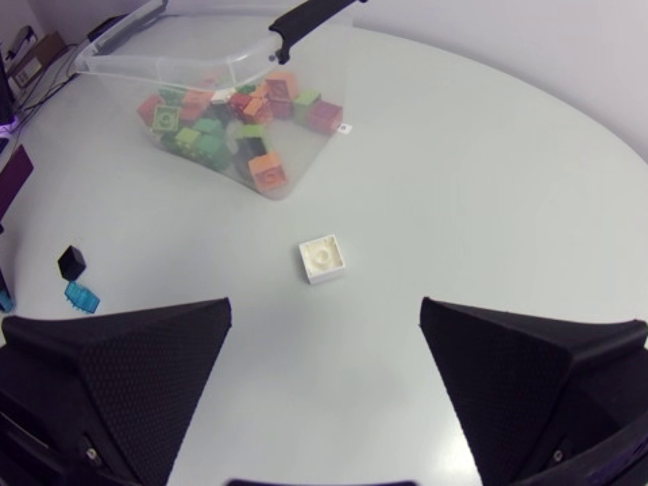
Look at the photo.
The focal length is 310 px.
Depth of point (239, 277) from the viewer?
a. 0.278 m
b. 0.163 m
a
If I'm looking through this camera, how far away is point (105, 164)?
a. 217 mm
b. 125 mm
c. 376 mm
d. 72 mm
c
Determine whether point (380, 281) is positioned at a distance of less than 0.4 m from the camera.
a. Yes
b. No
a
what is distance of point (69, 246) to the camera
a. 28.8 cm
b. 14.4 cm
a
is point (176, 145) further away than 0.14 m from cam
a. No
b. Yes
b
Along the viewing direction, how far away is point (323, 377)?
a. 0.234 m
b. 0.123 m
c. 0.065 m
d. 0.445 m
a
